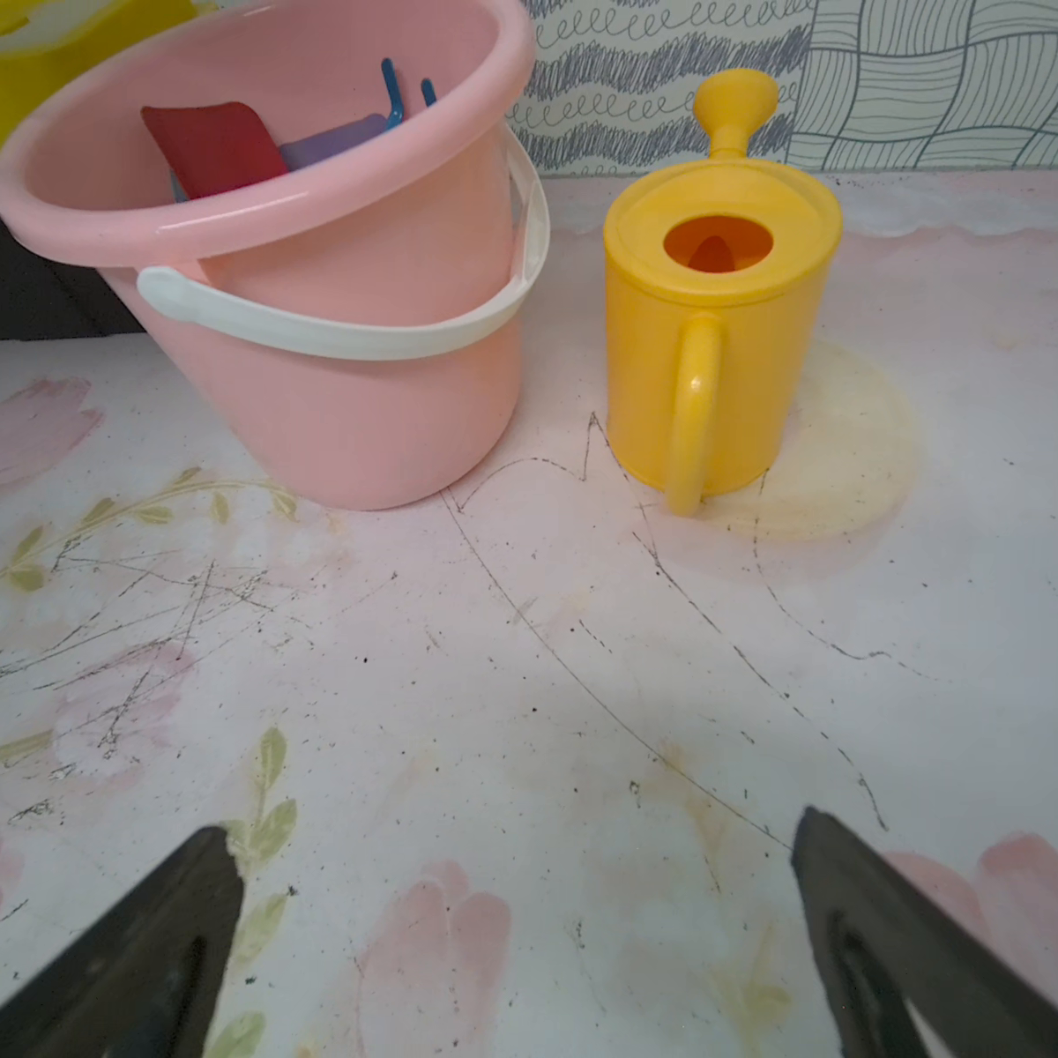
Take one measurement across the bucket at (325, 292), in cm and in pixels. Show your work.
Physical span ~ 19.1 cm
Edges: (40, 254), (544, 254)
Span in pixels = 544 - 40 = 504 px
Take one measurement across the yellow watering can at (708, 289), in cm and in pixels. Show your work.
Physical span ~ 8.8 cm
Edges: (607, 260), (813, 320)
Span in pixels = sqrt((813 - 607)**2 + (320 - 260)**2) = 215 px
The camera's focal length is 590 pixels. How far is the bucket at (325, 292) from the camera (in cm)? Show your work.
Distance = focal length * physical span / span in pixels = 590 * 19.1 / 504 = 22.4 cm
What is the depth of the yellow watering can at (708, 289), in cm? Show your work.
Distance = focal length * physical span / span in pixels = 590 * 8.8 / 215 = 24.1 cm
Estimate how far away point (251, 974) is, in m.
0.223
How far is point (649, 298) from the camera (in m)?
0.237
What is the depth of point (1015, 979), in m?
0.063
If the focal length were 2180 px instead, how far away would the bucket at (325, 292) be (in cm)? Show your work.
Distance = focal length * physical span / span in pixels = 2180 * 19.1 / 504 = 82.6 cm
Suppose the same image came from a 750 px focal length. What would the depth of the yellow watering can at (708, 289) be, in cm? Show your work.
Distance = focal length * physical span / span in pixels = 750 * 8.8 / 215 = 30.7 cm
